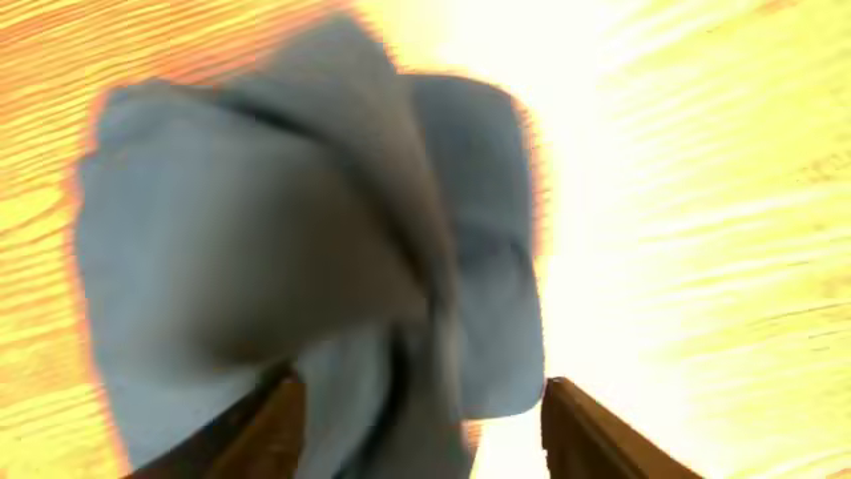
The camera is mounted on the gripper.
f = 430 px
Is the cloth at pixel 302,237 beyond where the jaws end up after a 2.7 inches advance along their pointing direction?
yep
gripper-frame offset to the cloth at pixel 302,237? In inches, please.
left 2.8 inches; down 1.4 inches; forward 6.0 inches
